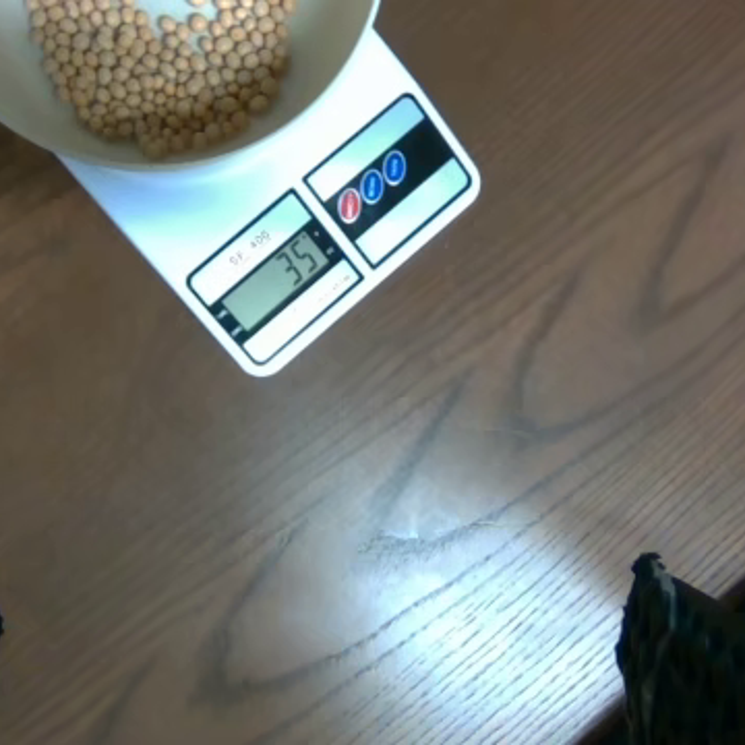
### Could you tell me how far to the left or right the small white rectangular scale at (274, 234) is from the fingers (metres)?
left by 0.018 metres

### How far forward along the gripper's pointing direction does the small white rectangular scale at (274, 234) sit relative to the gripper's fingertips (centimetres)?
24.3 centimetres

